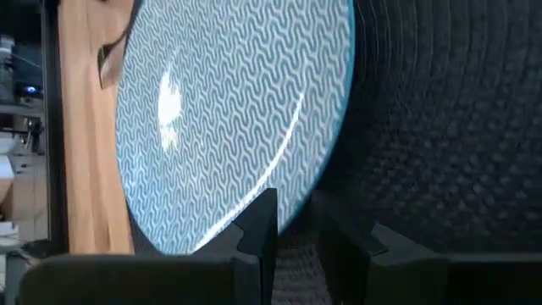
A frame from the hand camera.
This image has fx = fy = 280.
[request] Ranking the spot at pixel (86, 81) and the spot at pixel (427, 197) by distance from the camera, which comes out farther?
[reply] spot at pixel (86, 81)
[request] What's the distance to the spot at pixel (467, 47) from the camera position? (in inches) Roughly is fine.
[reply] 4
[request] What's the camera depth reading for the spot at pixel (38, 252)? (in inches) Roughly is fine.
[reply] 14
[request] need distance the spot at pixel (86, 81) to the spot at pixel (295, 48)
(in inches) Roughly is fine.
[reply] 14
[request] Which is the far one, the spot at pixel (329, 178) or the spot at pixel (450, 35)?
[reply] spot at pixel (329, 178)
[request] how far apart the spot at pixel (38, 252) and the spot at pixel (450, 35)
(in inches) Roughly is fine.
[reply] 19
